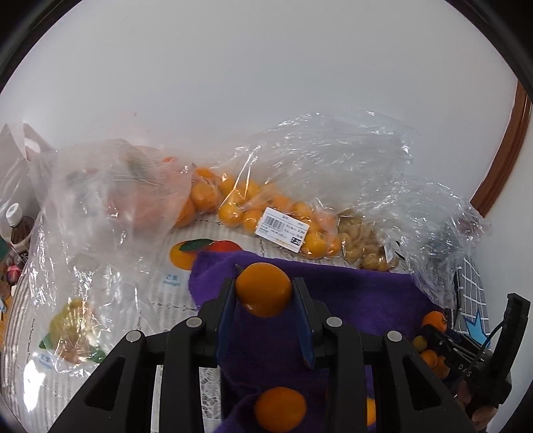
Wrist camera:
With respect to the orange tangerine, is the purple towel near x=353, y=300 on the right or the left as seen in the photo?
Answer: right
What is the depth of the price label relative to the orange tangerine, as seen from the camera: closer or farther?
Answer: farther
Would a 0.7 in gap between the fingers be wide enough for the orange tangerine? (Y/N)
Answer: N
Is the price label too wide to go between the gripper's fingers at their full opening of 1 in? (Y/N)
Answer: Y
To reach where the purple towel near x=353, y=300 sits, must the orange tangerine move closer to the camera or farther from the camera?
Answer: farther
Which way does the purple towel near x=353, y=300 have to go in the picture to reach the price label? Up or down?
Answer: up
